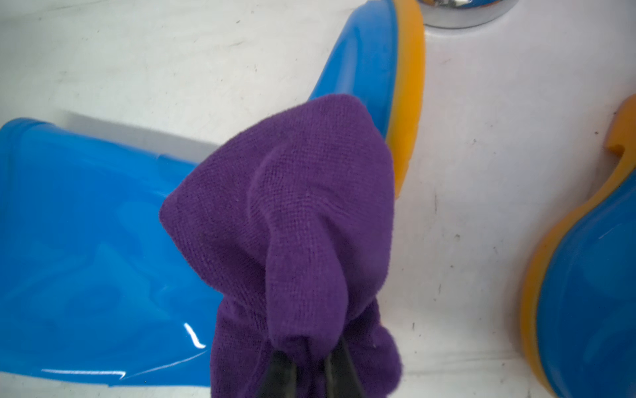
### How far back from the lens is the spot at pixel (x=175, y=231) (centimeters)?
around 8.2 cm

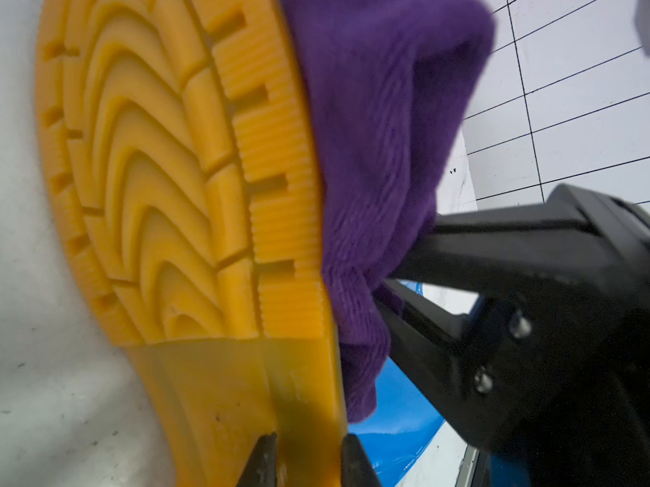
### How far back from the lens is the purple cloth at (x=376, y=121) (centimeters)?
around 6.4 cm

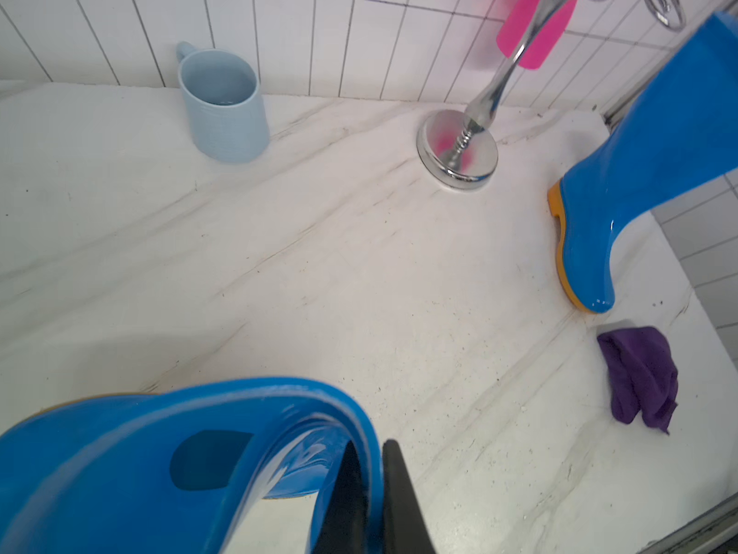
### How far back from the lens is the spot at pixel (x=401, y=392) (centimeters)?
around 38.3 cm

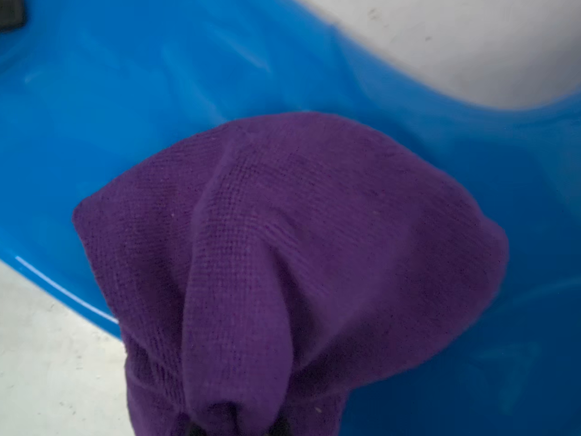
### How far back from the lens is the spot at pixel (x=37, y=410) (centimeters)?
around 12.7 cm

